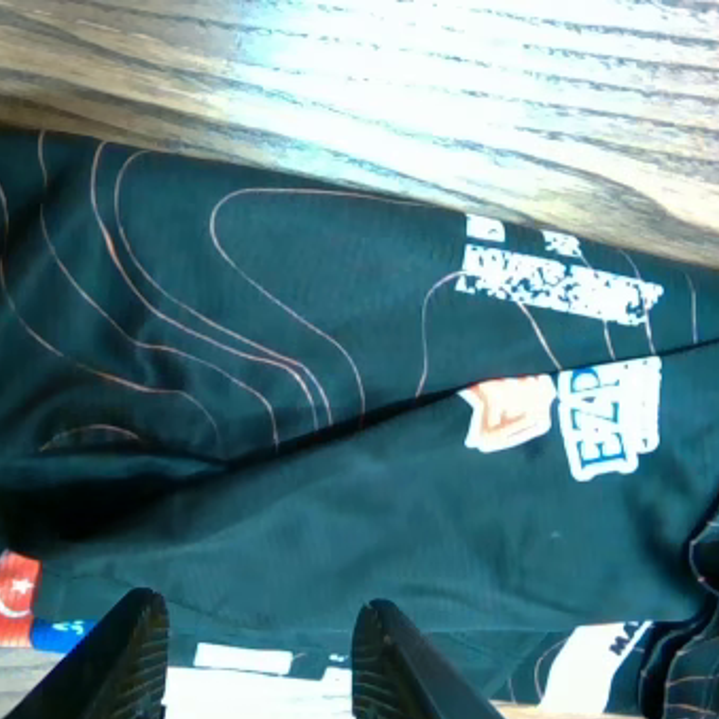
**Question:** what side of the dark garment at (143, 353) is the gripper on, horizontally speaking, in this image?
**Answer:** right

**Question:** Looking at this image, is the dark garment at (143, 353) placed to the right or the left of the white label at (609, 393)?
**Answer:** left

